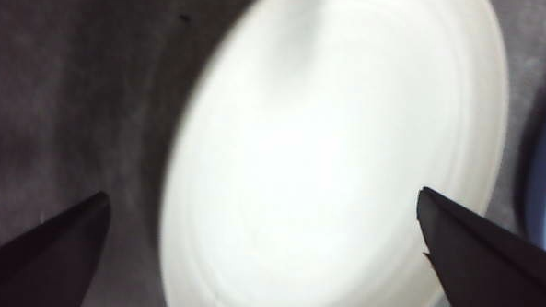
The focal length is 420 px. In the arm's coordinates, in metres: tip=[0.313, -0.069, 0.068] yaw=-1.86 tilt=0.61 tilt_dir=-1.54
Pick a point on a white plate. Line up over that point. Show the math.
White plate: at (354, 91)
Spot straight below the gripper: (201, 160)
Error right in the image ≈ 0.083 m
Error up in the image ≈ 0.018 m
Image right, in the arm's axes = (cos(yaw), sin(yaw)) = (cos(-1.86), sin(-1.86)) = (-0.285, -0.958)
Image up, in the arm's axes = (-sin(yaw), cos(yaw)) = (0.958, -0.285)
Move = error right * image right + error up * image up = 0.083 * (-0.285, -0.958) + 0.018 * (0.958, -0.285) = (-0.006, -0.085) m
Target = tip + move = (0.313, -0.069) + (-0.006, -0.085) = (0.307, -0.154) m
Distance to move = sqrt((-0.006)^2 + (-0.085)^2) = 0.085 m
Already lined up (within 0.02 m)? 0.085 >= 0.02, so no
